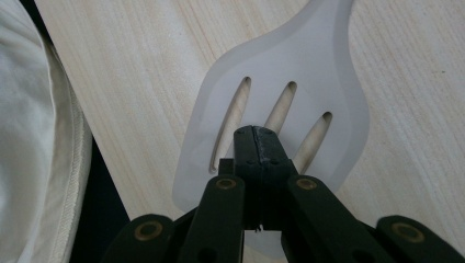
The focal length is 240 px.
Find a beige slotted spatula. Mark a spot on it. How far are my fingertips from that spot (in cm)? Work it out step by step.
Where the fingertips would meet: pixel (250, 145), depth ≈ 11.2 cm
Beige slotted spatula: pixel (281, 84), depth ≈ 11.0 cm
Forward = object depth - fingertip depth = 11.0 - 11.2 = -0.2 cm
Right of the fingertips ≈ 1.4 cm
Down from the fingertips ≈ -2.8 cm
Straight-line distance = √(forward² + right² + down²) = √((-0.2)² + 1.4² + (-2.8)²) = 3.1 cm
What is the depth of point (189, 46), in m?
0.117
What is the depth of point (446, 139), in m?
0.099
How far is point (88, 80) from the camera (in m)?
0.127
